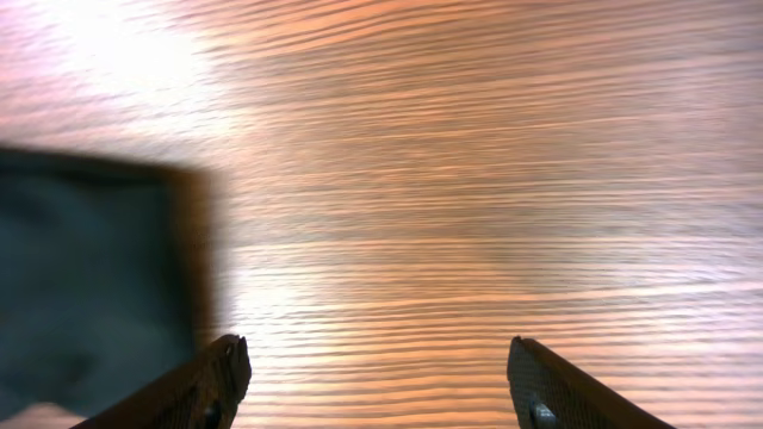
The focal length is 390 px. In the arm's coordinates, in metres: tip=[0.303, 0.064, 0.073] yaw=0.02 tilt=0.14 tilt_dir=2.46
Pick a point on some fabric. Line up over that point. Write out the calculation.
Fabric: pixel (97, 327)
Spot straight below the gripper: (399, 225)
Offset right in the picture ~ -0.173 m
Offset up in the picture ~ -0.073 m
Picture right, in the arm's axes = (cos(yaw), sin(yaw)) = (cos(0.02), sin(0.02)) = (1.000, 0.020)
Picture up, in the arm's axes = (-sin(yaw), cos(yaw)) = (-0.020, 1.000)
Move = offset right * picture right + offset up * picture up = -0.173 * (1.000, 0.020) + (-0.073) * (-0.020, 1.000) = (-0.172, -0.076) m
Goal = tip + move = (0.303, 0.064) + (-0.172, -0.076) = (0.131, -0.012) m
Length of the move = sqrt((-0.172)**2 + (-0.076)**2) = 0.188 m
Lined up before the move (within 0.02 m)? 0.188 >= 0.02, so no
